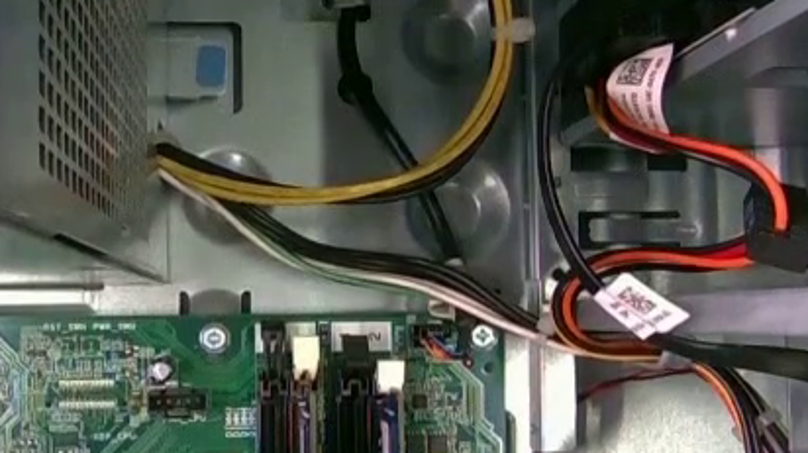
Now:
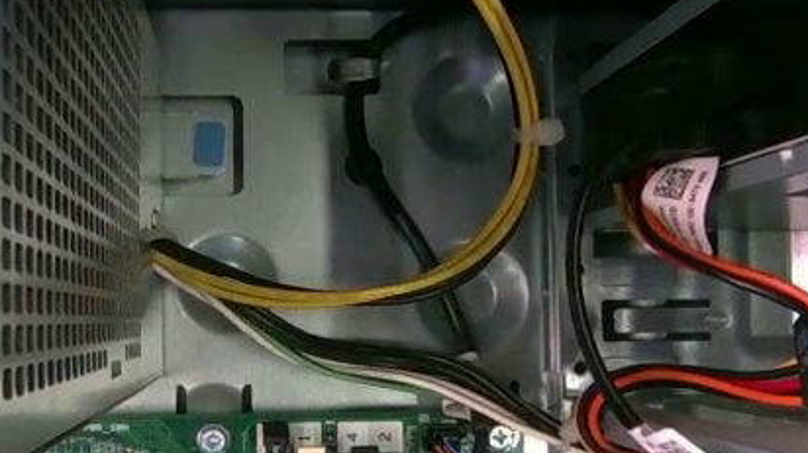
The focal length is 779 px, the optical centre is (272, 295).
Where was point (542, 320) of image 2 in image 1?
[523, 232]
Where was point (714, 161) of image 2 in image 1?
[669, 48]
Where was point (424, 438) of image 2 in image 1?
[411, 336]
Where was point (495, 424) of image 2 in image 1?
[477, 322]
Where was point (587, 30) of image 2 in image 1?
out of view
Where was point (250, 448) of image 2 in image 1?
[248, 346]
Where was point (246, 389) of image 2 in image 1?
[245, 294]
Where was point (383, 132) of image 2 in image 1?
[373, 56]
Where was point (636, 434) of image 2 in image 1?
[600, 296]
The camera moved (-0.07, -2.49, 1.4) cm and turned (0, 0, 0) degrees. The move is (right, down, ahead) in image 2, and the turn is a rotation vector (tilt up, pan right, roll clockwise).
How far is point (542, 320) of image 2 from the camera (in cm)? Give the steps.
Same point in image 1: (523, 232)
Lens distortion: small
Corrected for the turn = (523, 232) rotated by (0, 0, 0) degrees = (523, 232)
Disparity in y = 232 - 320 = -88 px
Pixels from centre = 232 - 295 = -63 px
Depth = (focal length × move down - pixels from centre × move ahead) / disparity = (779 × (-2.49) - (-63) × 1.4) / (-88) = (-1939.71 - (-88.2)) / (-88) = -1851.51 / (-88) = 21.0 cm
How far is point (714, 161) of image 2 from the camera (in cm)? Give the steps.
Same point in image 1: (669, 48)
Lens distortion: small
Corrected for the turn = (669, 48) rotated by (0, 0, 0) degrees = (669, 48)
Disparity in y = 48 - 161 = -113 px
Pixels from centre = 48 - 295 = -247 px
Depth = (focal length × move down - pixels from centre × move ahead) / disparity = (779 × (-2.49) - (-247) × 1.4) / (-113) = (-1939.71 - (-345.8)) / (-113) = -1593.91 / (-113) = 14.1 cm
